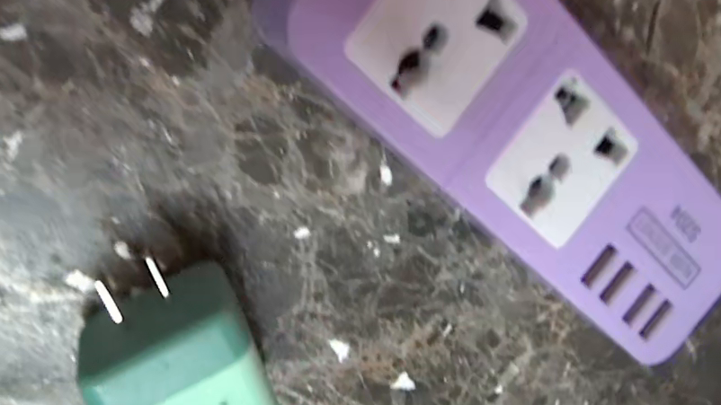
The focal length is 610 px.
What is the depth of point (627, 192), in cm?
16.2
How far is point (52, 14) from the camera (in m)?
0.142
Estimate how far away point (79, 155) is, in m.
0.152
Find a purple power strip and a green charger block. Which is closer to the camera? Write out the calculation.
Purple power strip: pixel (654, 254), depth ≈ 17.1 cm
Green charger block: pixel (169, 370), depth ≈ 14.5 cm
Depths: 14.5 < 17.1
Closer: green charger block
